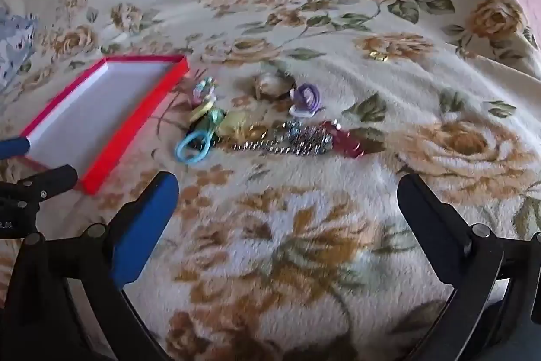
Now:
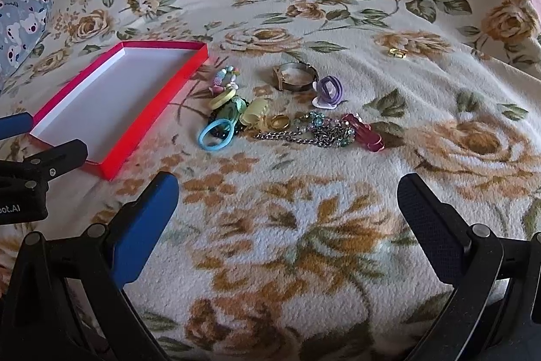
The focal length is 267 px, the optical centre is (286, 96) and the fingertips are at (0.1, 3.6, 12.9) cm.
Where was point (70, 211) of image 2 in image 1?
[57, 225]
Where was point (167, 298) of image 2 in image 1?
[148, 311]
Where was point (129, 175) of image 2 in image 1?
[110, 190]
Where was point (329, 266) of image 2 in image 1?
[306, 278]
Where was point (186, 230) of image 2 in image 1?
[163, 244]
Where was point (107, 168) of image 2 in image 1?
[89, 183]
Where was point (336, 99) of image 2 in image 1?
[313, 107]
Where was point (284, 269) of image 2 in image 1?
[260, 282]
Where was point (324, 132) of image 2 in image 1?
[301, 141]
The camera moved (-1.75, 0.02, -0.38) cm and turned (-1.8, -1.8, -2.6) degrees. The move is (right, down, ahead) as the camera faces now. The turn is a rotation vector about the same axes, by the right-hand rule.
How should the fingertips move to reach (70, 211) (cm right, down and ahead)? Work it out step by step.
Same point in image 1: (57, 225)
Lens distortion: too large to triangulate
Depth ≈ 19.6 cm
Right of the camera ≈ -23.3 cm
Down from the camera ≈ 12.4 cm
Offset = (right, down, depth) − fingertips = (-23.3, 12.4, 19.6) − (0.1, 3.6, 12.9) = (-23.4, 8.8, 6.7) cm
Between the fingers? no
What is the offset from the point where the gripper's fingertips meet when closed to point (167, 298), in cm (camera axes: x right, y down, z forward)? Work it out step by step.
Same point in image 1: (148, 311)
Lens distortion: too large to triangulate
Depth ≈ 13.9 cm
Right of the camera ≈ -8.7 cm
Down from the camera ≈ 14.8 cm
Offset = (right, down, depth) − fingertips = (-8.7, 14.8, 13.9) − (0.1, 3.6, 12.9) = (-8.8, 11.2, 1.0) cm
Between the fingers? no
